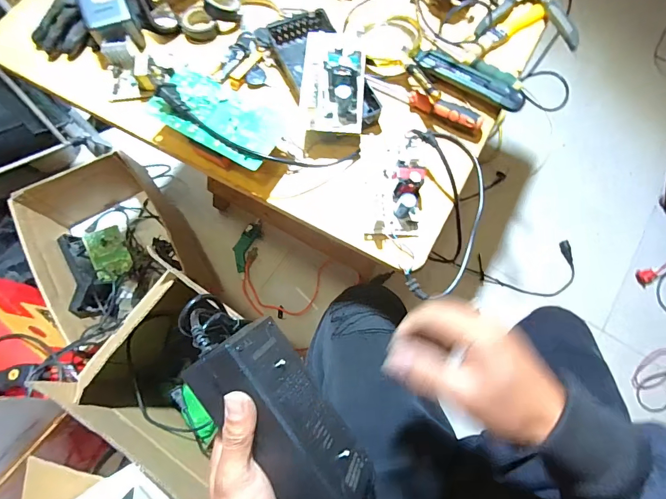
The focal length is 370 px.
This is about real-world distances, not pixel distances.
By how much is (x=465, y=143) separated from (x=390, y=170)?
11.1 centimetres

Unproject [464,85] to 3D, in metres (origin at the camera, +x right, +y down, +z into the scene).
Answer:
(0.171, -0.211, 0.468)

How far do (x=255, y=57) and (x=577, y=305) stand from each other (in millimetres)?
930

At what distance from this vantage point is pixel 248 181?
18.05 inches

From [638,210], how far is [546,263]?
0.287 m

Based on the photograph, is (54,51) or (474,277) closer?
(54,51)

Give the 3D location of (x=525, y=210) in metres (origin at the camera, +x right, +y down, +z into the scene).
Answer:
(0.550, -0.111, 1.011)

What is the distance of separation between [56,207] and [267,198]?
758 millimetres

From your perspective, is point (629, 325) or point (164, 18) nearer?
point (164, 18)

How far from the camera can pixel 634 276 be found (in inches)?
35.68

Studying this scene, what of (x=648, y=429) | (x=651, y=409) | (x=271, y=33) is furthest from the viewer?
(x=651, y=409)

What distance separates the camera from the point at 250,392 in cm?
29.4

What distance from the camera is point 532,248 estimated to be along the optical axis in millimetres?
981

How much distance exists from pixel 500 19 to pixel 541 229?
62.9cm

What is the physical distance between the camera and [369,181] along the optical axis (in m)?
0.443

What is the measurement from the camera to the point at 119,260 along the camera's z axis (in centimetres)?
96.5

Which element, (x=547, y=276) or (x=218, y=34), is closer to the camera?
(x=218, y=34)

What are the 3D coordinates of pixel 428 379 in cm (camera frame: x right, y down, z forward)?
(7.4, 9.8, 27.6)

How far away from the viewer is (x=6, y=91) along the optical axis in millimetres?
763

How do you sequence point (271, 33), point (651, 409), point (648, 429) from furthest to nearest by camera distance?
point (651, 409) > point (271, 33) > point (648, 429)

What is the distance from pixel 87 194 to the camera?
39.31 inches

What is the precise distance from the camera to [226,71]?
49.9cm

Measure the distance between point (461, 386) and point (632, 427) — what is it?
138mm
